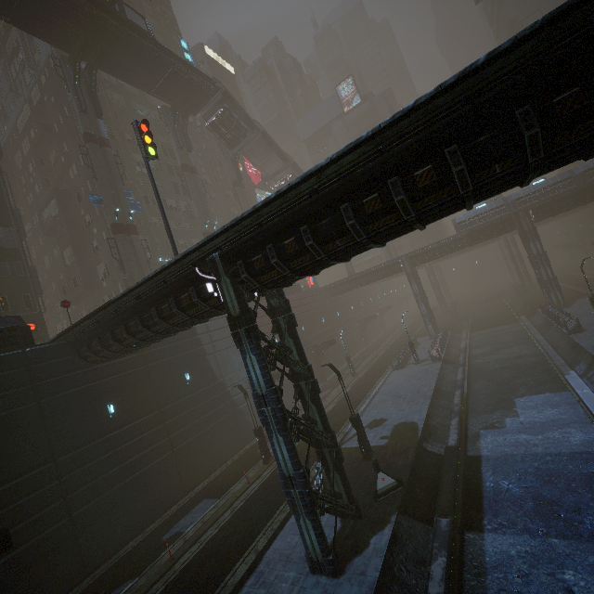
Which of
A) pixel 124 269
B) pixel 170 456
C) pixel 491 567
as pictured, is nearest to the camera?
pixel 491 567

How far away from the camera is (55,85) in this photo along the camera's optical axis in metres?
33.3

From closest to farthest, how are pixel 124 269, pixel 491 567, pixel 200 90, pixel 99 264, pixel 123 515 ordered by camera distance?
pixel 491 567 → pixel 123 515 → pixel 124 269 → pixel 99 264 → pixel 200 90

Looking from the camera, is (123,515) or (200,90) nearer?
(123,515)

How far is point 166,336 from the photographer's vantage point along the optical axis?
15.6 meters

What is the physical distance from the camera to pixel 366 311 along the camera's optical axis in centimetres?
5897

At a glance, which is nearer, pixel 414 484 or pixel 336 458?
pixel 336 458

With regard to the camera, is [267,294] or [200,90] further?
[200,90]

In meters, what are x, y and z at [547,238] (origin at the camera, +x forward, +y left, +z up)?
(78.00, -65.69, 15.23)

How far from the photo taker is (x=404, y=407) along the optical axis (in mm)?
21766

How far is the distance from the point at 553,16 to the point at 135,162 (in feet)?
147

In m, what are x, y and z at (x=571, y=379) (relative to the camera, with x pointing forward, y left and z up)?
(18.38, -16.97, -5.08)

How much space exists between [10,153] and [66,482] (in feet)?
158

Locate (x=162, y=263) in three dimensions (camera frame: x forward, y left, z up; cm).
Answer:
(3712, 1676, 423)

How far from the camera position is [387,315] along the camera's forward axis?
69812mm

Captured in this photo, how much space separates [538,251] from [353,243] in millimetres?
38593

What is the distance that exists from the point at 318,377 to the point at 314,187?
106 ft

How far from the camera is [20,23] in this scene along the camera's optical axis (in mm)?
23750

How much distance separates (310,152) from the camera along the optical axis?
7638 cm

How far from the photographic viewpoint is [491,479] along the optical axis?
1357 cm

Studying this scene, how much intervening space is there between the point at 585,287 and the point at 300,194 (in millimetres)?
49685

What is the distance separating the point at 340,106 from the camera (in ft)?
229

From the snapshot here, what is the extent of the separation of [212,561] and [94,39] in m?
39.9
